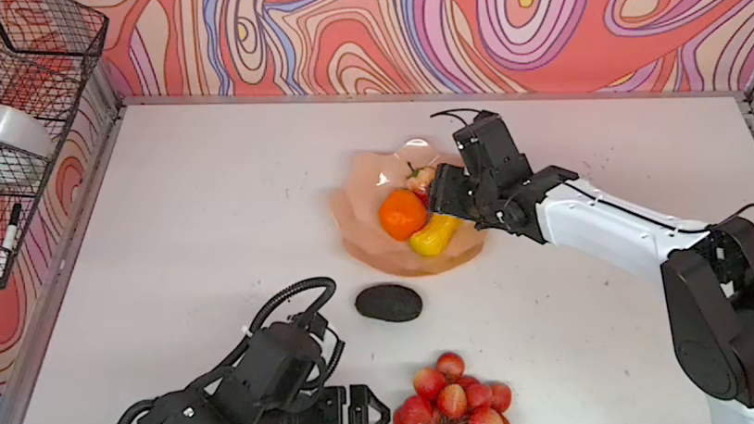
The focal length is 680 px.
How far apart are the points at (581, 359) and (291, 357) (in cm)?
47.0
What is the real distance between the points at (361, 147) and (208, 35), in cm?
33.6
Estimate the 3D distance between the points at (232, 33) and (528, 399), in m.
0.76
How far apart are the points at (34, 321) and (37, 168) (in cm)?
38.1
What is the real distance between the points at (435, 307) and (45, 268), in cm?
61.4
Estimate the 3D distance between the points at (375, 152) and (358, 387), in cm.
44.8
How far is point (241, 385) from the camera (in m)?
0.61
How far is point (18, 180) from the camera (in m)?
0.75
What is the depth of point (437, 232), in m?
1.00
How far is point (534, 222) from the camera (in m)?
0.72
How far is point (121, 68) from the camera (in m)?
1.22
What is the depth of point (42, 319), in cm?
101.1
